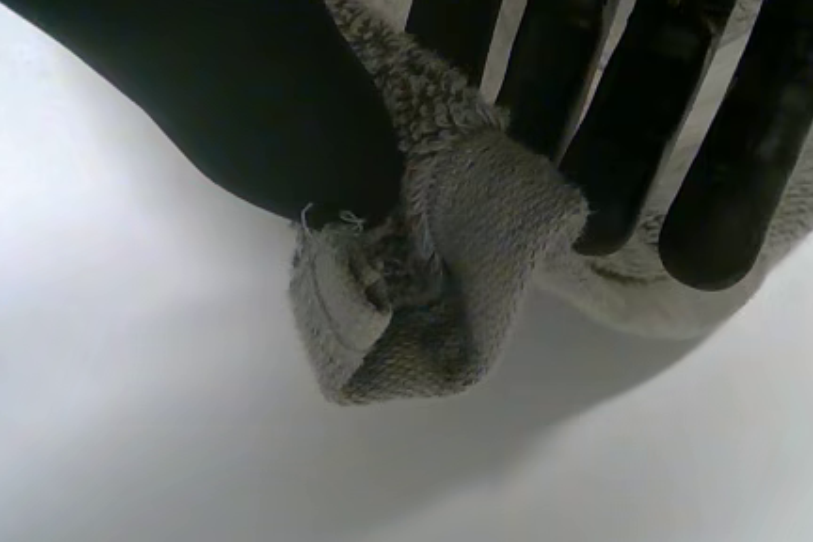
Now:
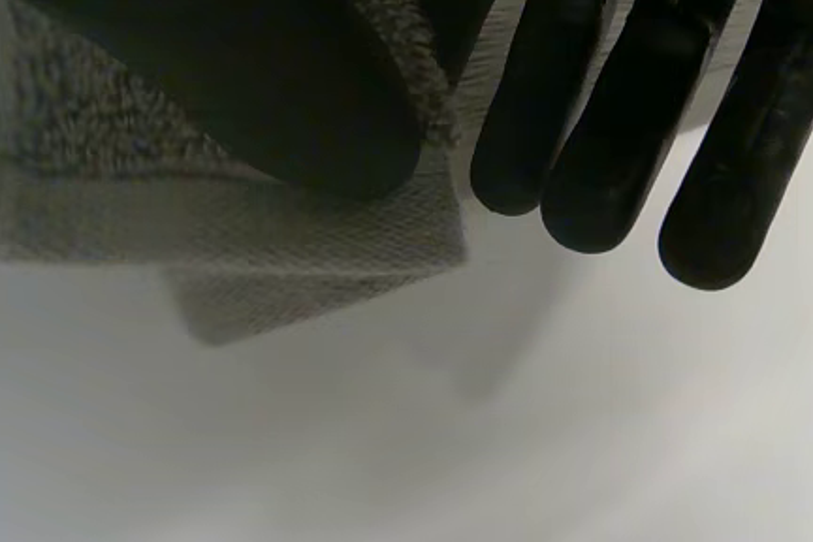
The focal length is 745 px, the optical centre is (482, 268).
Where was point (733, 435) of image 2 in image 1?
out of view
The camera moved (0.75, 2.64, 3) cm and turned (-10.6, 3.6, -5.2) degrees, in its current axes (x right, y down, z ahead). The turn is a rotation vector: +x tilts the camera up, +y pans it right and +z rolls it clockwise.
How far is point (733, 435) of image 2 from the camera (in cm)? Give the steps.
Same point in image 1: out of view, so can't triangulate
Depth: about 27.3 cm
